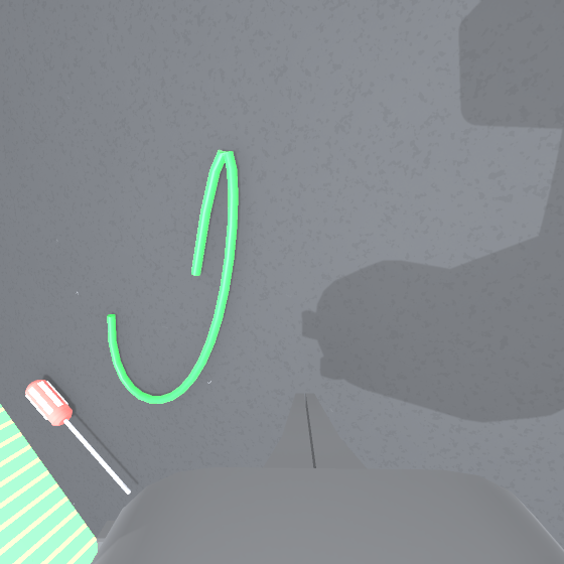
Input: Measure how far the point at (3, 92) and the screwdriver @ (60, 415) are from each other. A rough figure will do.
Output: Around 24 centimeters
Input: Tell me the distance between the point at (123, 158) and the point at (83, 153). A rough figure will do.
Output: Around 3 centimeters
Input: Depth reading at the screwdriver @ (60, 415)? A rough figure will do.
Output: Around 28 centimeters
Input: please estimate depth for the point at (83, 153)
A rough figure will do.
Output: Around 22 centimeters
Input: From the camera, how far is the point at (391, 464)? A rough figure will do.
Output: Around 18 centimeters
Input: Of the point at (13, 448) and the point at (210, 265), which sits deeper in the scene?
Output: The point at (13, 448)
